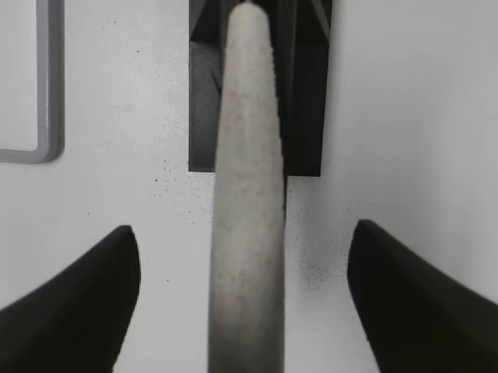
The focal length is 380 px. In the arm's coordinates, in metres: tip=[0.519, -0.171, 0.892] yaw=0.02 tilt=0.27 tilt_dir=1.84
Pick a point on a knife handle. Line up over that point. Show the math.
Knife handle: pixel (246, 233)
Going straight down, the gripper lands at: (247, 251)
Gap right in the image ≈ 0.001 m
Gap up in the image ≈ 0.016 m
Image right, in the arm's axes = (cos(yaw), sin(yaw)) = (cos(0.02), sin(0.02)) = (1.000, 0.020)
Image up, in the arm's axes = (-sin(yaw), cos(yaw)) = (-0.020, 1.000)
Move = gap right × image right + gap up × image up = 0.001 × (1.000, 0.020) + 0.016 × (-0.020, 1.000) = (0.001, 0.016) m
Target = tip + move = (0.519, -0.171) + (0.001, 0.016) = (0.520, -0.155) m
Distance to move = √(0.001² + 0.016²) = 0.016 m
Lined up before moving (within 0.02 m)? 0.016 < 0.02, so yes
